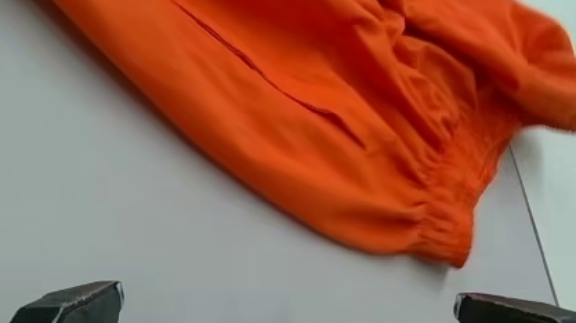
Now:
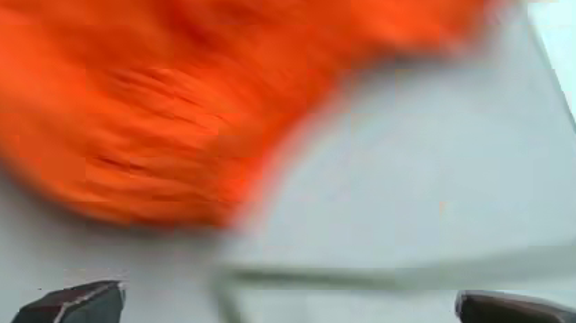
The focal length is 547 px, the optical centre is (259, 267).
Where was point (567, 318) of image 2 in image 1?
on the gripper
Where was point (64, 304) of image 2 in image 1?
on the gripper
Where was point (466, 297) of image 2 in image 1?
on the gripper
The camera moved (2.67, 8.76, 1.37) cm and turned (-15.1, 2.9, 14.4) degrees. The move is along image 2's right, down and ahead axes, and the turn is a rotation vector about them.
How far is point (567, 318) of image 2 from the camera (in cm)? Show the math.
Match in image 1: it moves with the camera, so can't triangulate
Depth ~ 7.4 cm
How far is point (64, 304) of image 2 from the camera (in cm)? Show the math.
Match in image 1: it moves with the camera, so can't triangulate
Depth ~ 7.8 cm
